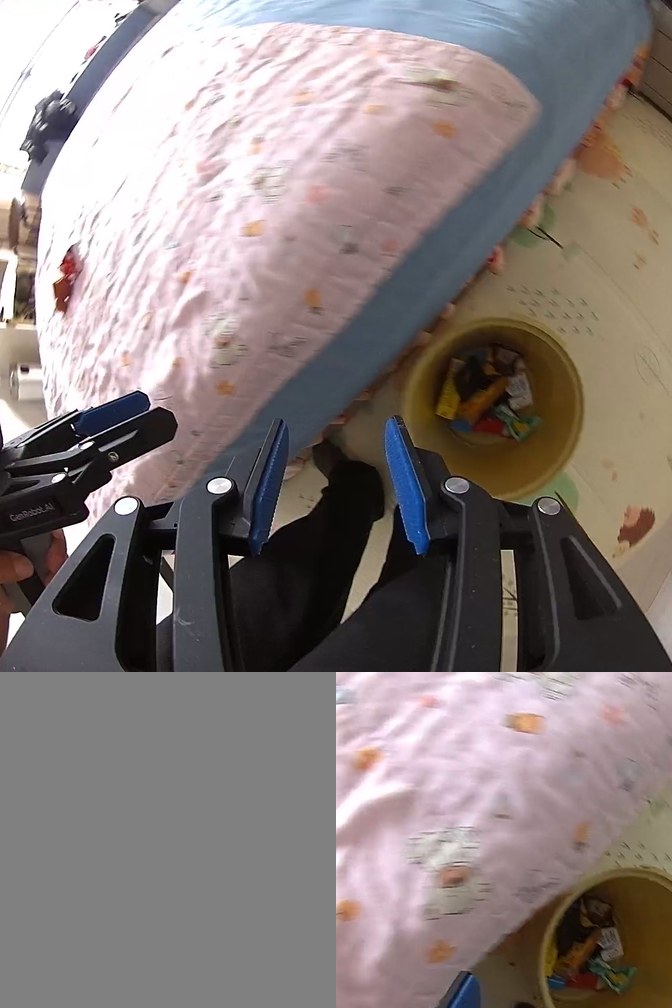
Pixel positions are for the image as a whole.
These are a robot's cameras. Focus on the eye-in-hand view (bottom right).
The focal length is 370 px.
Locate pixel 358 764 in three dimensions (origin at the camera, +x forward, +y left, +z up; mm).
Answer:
(222, 95, 50)

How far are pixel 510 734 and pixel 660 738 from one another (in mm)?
124

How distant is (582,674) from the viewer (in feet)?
0.829

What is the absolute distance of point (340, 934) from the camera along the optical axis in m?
0.198

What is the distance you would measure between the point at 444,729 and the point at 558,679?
8.9cm

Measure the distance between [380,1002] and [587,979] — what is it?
0.567 meters

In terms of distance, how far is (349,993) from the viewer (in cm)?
19.5

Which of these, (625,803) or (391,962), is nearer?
(391,962)

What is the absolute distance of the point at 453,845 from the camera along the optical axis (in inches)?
8.80

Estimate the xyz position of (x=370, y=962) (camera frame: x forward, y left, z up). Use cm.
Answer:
(20.1, 8.2, -6.9)

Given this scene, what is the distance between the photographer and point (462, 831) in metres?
0.225

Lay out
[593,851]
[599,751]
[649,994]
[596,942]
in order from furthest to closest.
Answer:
[596,942] > [649,994] > [593,851] > [599,751]

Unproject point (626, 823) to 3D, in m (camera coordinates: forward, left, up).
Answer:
(0.287, -0.098, 0.015)

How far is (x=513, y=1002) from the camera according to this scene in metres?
0.703

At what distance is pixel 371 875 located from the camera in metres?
0.210

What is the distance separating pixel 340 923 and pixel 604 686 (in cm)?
24.2

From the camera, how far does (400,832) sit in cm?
21.9

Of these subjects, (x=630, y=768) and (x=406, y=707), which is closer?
(x=406, y=707)

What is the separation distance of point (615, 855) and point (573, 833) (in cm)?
58.0

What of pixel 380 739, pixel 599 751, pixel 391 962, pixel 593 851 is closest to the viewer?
pixel 391 962

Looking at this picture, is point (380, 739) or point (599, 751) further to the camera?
point (599, 751)

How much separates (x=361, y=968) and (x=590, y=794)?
0.188 metres

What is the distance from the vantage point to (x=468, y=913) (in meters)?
0.224
